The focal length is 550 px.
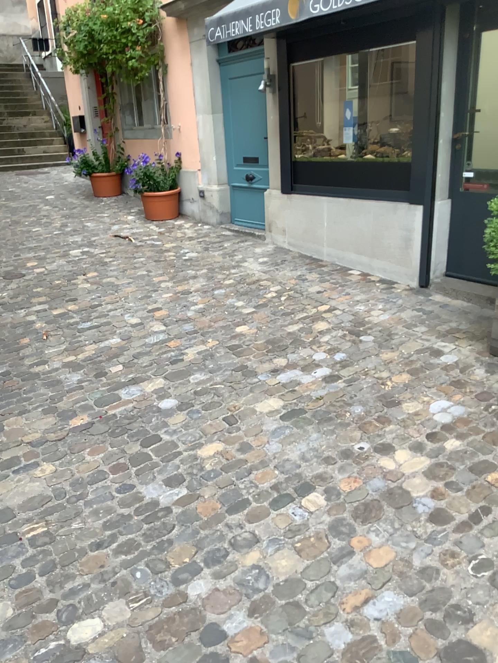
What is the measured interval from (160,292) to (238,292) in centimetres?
65

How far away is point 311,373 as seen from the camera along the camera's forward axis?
3.20 m

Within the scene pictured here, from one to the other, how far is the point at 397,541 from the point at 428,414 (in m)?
0.90

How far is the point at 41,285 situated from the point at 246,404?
2.74 meters

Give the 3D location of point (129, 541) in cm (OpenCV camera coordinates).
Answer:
(-44, 82, 207)

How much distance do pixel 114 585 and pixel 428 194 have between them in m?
3.48

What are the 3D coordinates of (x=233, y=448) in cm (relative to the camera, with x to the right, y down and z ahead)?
(-7, 58, 258)

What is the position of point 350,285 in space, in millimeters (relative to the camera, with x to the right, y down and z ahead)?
(852, -328, 4590)

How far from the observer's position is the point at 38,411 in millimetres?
2959

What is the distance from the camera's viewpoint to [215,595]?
1.82 metres

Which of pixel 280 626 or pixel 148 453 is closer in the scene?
pixel 280 626

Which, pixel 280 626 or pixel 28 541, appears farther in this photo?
pixel 28 541

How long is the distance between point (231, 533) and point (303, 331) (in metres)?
1.87

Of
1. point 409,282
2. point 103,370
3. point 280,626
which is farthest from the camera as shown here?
point 409,282

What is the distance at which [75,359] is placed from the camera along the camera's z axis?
350cm

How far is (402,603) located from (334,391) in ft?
4.42

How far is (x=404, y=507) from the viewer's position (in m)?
2.16

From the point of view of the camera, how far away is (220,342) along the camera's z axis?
3646 mm

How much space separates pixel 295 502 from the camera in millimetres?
2223

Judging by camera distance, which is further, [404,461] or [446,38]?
[446,38]

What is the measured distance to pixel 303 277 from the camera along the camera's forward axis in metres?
4.83

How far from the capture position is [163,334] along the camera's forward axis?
3807mm

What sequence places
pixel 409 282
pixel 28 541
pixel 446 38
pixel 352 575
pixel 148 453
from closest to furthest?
1. pixel 352 575
2. pixel 28 541
3. pixel 148 453
4. pixel 446 38
5. pixel 409 282
